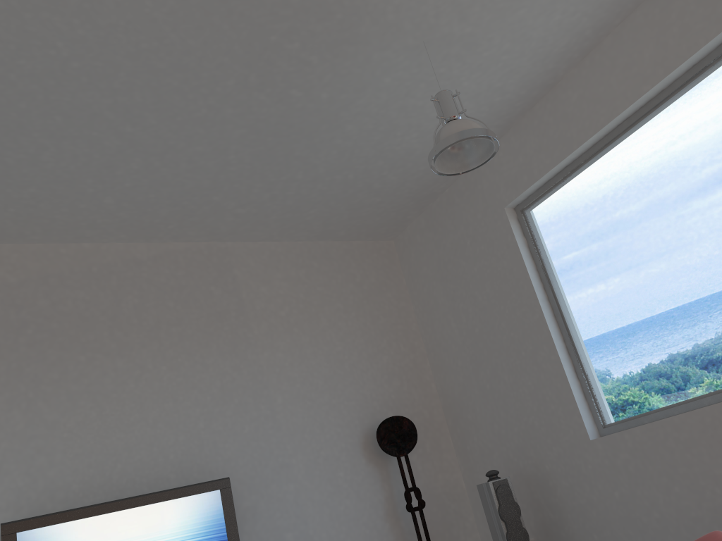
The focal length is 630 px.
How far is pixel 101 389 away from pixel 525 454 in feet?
10.3

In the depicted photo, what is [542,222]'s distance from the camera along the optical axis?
4.68m

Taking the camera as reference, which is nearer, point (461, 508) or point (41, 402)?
point (41, 402)

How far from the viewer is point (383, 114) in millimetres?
4178

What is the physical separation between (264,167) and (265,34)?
1.27 metres

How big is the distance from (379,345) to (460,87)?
7.98 feet

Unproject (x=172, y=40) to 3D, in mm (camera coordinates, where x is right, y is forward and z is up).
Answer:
(-948, 3142, 1157)

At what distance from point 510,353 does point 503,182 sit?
133 cm

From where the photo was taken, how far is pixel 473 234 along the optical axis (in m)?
5.16

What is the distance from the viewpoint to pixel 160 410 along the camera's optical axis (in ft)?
14.7

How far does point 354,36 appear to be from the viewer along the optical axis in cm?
344

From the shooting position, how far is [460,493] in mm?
5304

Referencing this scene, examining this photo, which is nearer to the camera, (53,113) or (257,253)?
(53,113)

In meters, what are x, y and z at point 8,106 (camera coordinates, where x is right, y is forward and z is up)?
(-1.85, 3.28, 0.86)

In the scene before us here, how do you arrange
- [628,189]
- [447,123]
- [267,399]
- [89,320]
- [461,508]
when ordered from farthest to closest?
[461,508], [267,399], [89,320], [628,189], [447,123]

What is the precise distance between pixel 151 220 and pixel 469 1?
2.75 metres

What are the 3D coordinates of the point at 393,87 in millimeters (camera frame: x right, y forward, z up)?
(202, 3935, 1151)

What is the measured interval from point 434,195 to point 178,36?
2.87 m

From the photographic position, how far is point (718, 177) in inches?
139

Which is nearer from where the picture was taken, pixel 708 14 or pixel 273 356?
pixel 708 14

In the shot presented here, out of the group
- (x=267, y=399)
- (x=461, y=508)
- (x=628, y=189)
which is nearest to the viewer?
(x=628, y=189)

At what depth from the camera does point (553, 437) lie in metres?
4.48

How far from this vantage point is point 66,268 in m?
4.63
